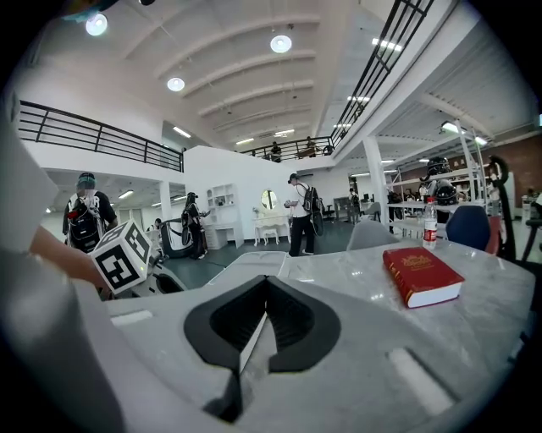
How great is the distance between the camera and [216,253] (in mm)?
3247

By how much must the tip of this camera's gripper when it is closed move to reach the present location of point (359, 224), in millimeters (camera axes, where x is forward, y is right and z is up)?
(824, 752, -33)

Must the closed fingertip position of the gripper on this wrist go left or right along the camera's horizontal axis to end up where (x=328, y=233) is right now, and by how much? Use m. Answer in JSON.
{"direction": "right", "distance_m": 1.798}

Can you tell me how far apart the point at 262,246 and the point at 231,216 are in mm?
1321

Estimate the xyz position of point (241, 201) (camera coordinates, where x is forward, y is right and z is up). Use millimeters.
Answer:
(3776, -828, 374)

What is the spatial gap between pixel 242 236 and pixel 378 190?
380.2 centimetres

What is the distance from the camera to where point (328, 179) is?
17.076 ft

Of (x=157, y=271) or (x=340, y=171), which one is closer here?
(x=157, y=271)

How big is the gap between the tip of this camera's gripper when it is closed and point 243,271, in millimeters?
334

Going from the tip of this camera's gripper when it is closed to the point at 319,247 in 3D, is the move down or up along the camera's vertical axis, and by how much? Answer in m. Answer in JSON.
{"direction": "down", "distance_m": 0.713}

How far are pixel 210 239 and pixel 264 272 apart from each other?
3.716 meters

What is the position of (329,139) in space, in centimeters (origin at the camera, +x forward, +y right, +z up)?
(499.0, 273.1, 339.7)

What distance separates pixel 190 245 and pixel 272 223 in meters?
2.289

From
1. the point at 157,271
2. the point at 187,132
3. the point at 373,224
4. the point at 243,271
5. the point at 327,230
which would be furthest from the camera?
the point at 187,132

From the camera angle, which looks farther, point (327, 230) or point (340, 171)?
point (340, 171)

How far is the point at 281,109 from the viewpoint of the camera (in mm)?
5278

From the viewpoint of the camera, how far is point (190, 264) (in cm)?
260.4

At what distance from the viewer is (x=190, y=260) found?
111.85 inches

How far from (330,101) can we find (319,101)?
648 millimetres

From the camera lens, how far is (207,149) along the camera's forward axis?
12.579ft

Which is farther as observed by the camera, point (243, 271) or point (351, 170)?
point (351, 170)

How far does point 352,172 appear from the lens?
16.390ft

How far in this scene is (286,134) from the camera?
21.500 ft

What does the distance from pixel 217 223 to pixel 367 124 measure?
469.0cm

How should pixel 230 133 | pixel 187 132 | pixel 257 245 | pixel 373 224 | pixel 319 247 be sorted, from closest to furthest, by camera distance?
pixel 373 224
pixel 319 247
pixel 257 245
pixel 187 132
pixel 230 133

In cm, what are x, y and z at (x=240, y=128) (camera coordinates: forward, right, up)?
(618.6, -160.9, 474.4)

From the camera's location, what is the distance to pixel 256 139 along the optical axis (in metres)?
6.812
